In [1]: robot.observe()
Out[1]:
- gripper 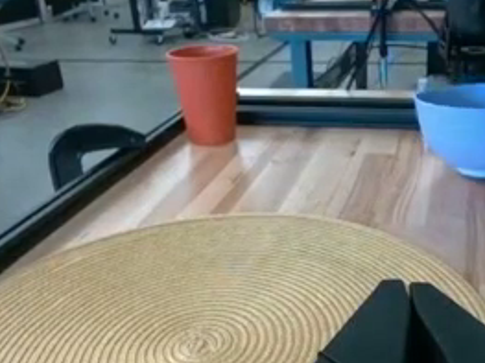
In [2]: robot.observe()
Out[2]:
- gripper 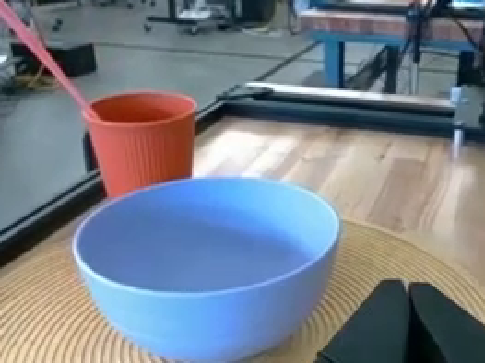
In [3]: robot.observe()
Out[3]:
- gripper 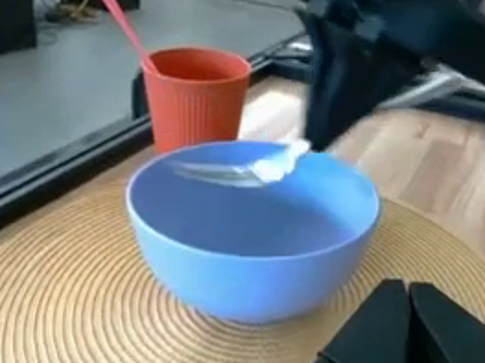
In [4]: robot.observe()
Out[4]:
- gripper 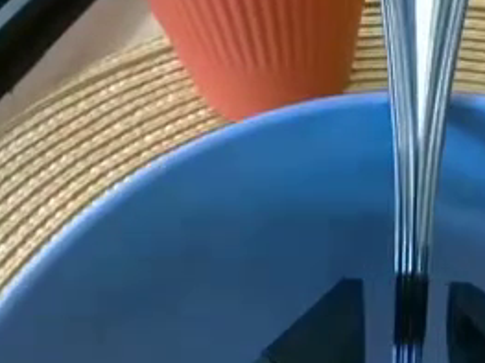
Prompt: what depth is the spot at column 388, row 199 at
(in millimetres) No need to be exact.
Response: It's about 129 millimeters away.

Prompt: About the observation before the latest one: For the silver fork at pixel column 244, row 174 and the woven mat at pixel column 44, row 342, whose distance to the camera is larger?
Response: The silver fork.

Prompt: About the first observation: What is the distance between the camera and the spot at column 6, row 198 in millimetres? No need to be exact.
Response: Around 3030 millimeters.

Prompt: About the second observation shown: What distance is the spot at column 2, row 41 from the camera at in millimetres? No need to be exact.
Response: The camera is 4670 millimeters from the spot at column 2, row 41.

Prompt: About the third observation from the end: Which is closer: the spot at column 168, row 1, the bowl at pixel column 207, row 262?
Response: The bowl at pixel column 207, row 262 is the nearer one.

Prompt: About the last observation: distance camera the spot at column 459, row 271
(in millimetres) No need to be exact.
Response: 135 millimeters, roughly.

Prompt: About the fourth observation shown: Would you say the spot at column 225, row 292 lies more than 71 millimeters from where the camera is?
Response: Yes.

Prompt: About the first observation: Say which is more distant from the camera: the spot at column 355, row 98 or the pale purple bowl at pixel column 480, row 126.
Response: That's the spot at column 355, row 98.

